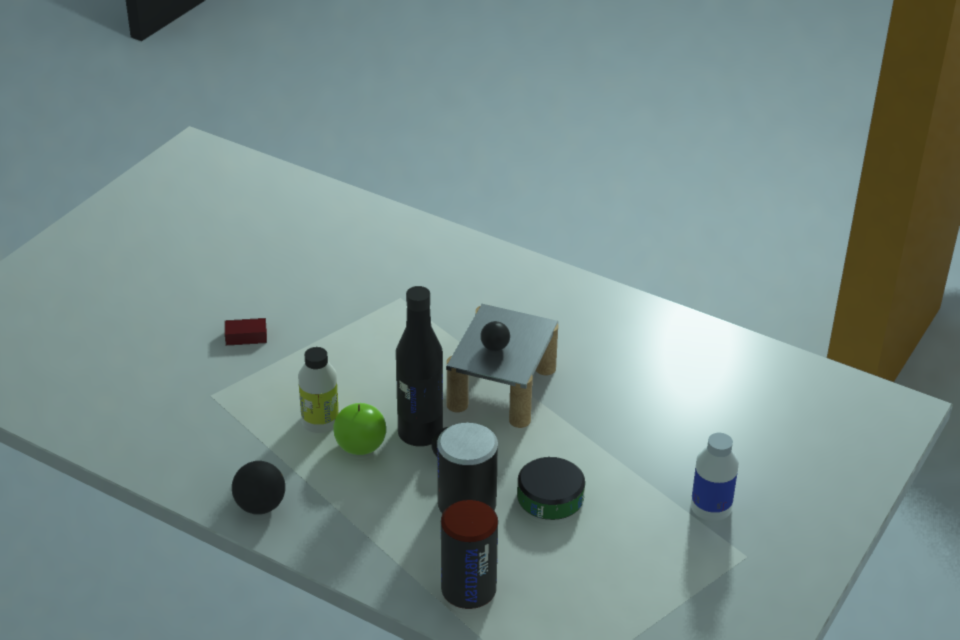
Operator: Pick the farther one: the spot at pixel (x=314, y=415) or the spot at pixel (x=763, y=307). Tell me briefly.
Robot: It would be the spot at pixel (x=763, y=307).
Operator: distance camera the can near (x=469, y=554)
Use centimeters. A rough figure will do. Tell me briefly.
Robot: Somewhere near 188 centimetres.
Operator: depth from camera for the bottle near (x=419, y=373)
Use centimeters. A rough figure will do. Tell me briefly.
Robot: I'd say 208 centimetres.
